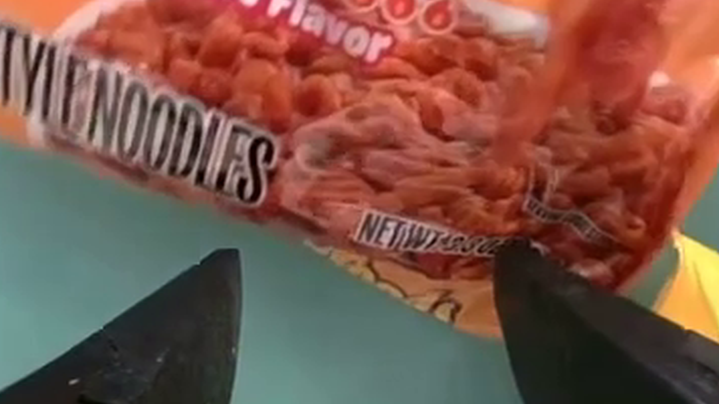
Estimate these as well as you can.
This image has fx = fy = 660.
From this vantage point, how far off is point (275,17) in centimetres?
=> 8.5
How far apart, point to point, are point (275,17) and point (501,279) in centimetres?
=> 5.3
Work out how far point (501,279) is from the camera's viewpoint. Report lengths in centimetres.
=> 10.6
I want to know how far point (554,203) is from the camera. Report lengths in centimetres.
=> 9.6
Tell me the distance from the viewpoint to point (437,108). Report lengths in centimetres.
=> 8.8
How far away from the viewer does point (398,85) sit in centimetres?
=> 8.7
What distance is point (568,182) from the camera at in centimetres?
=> 9.4
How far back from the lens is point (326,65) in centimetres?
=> 8.7
